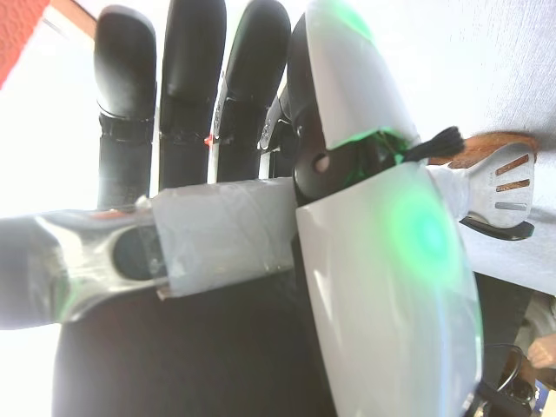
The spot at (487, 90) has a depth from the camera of 0.14 m.
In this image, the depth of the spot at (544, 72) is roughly 0.11 m.
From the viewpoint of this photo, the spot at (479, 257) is 0.48 m away.
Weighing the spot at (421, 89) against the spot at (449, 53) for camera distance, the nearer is the spot at (449, 53).
